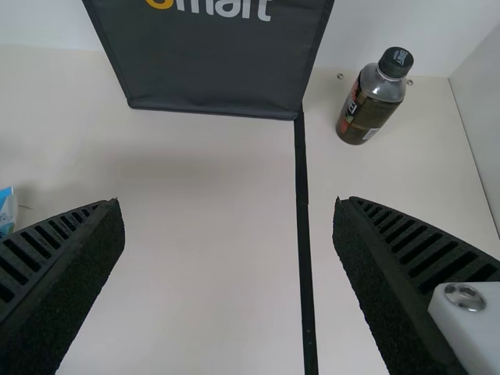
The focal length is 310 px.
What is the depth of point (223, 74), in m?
0.464
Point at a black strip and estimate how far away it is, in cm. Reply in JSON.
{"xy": [299, 128], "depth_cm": 53.7}
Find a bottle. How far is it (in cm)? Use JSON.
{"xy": [379, 89], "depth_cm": 42.4}
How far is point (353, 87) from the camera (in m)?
0.462
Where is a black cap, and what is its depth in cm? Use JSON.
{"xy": [396, 62], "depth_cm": 39.6}
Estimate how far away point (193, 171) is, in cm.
48.6
